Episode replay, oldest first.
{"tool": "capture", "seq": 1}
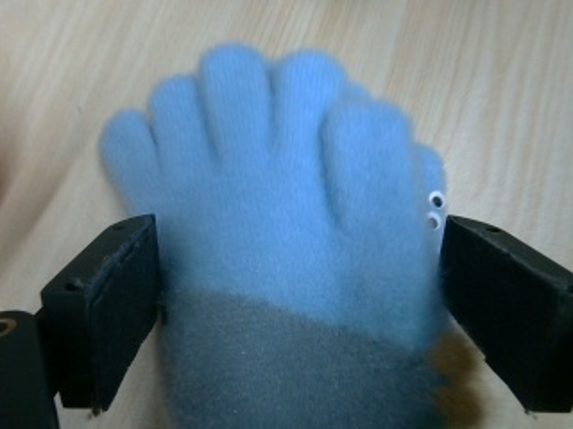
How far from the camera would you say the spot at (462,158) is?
about 13.1 cm
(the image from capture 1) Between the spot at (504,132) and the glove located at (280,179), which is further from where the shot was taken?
the spot at (504,132)
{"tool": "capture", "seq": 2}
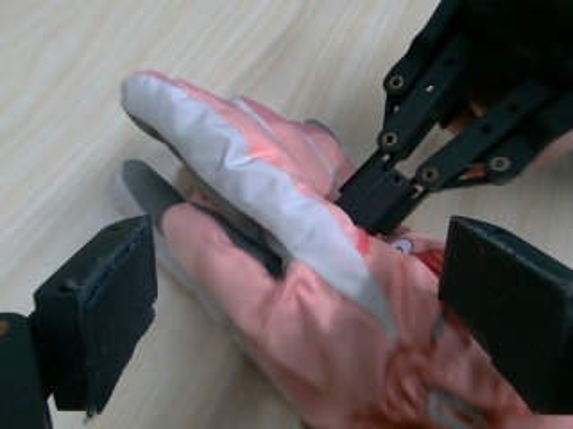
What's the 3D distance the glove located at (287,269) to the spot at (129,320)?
about 4.4 cm
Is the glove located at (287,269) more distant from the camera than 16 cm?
no
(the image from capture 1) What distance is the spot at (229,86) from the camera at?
about 10.5 cm
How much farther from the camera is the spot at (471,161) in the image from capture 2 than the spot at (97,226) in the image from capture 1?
2.7 cm
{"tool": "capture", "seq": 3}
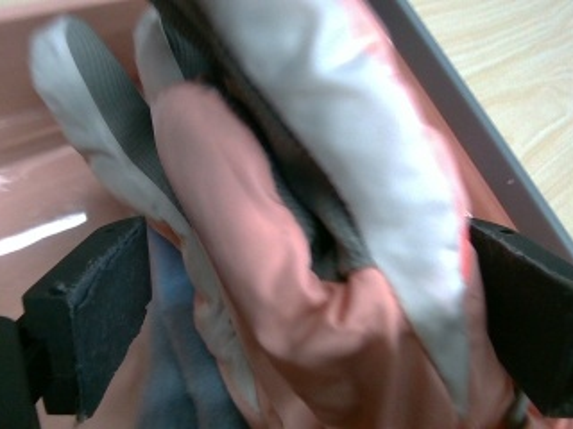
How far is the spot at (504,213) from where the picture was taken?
about 14.1 cm
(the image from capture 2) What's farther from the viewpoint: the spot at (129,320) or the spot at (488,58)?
the spot at (488,58)
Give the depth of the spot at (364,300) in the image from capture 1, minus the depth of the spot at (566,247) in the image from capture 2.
-15.1 cm
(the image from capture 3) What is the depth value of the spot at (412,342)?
about 7.3 cm
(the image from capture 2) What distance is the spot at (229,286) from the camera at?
about 12.8 cm
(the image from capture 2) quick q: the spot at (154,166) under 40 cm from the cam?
yes
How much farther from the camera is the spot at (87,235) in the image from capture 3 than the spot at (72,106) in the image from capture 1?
3.3 cm
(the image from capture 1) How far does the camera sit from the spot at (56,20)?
about 13.3 cm
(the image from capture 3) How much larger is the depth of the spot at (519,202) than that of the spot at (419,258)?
about 6.4 cm
